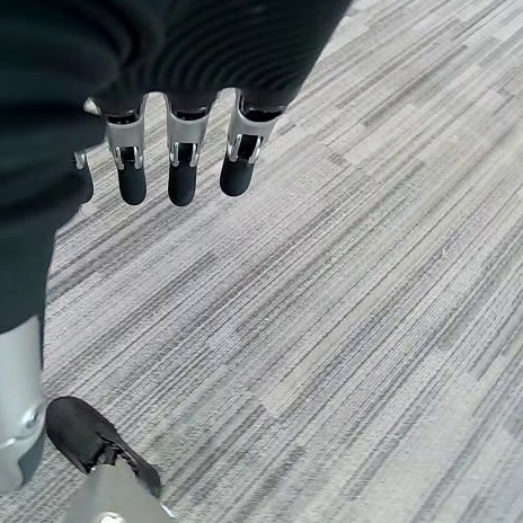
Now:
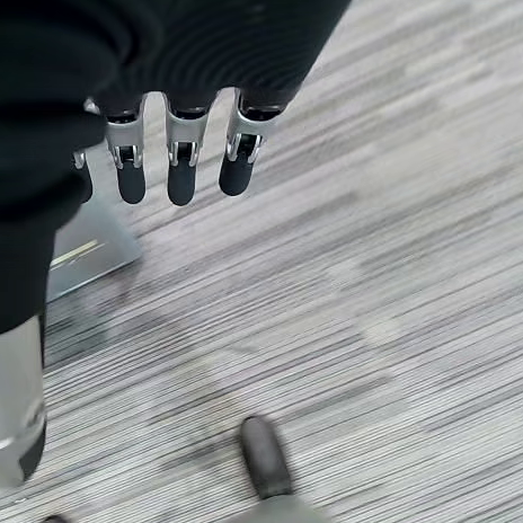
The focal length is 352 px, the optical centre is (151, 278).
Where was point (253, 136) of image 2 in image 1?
on the gripper
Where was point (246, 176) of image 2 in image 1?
on the gripper
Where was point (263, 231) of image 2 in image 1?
[131, 304]
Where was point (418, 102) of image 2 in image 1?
hidden
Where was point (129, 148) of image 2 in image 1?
on the gripper
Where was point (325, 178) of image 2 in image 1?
[180, 231]
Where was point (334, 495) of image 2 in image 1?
out of view
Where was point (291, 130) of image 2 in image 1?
hidden
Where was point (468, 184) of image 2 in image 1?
[308, 213]
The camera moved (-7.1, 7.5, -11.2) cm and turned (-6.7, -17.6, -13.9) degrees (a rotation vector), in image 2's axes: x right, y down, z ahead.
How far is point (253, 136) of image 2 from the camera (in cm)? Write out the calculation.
Match in image 1: it moves with the camera, so can't triangulate
Depth ≈ 13.7 cm
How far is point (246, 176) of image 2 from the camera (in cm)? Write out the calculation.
Match in image 1: it moves with the camera, so can't triangulate
Depth ≈ 17.0 cm
